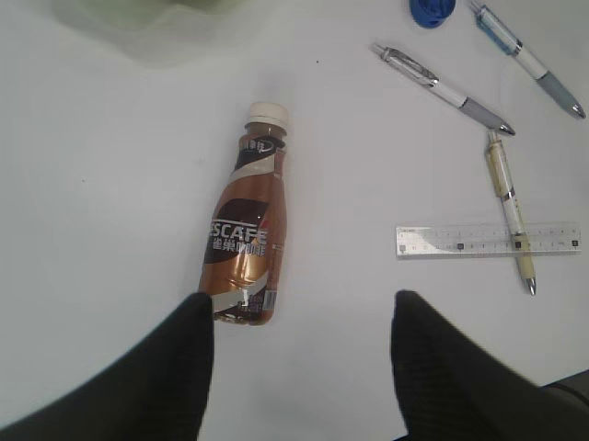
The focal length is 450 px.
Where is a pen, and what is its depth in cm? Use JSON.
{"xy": [393, 57], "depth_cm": 39.2}
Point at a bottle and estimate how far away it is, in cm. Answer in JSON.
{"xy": [248, 224], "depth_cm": 31.4}
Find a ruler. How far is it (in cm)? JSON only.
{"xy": [550, 239], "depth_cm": 40.5}
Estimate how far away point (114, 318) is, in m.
0.350
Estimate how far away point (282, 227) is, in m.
0.332
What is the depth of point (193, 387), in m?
0.100
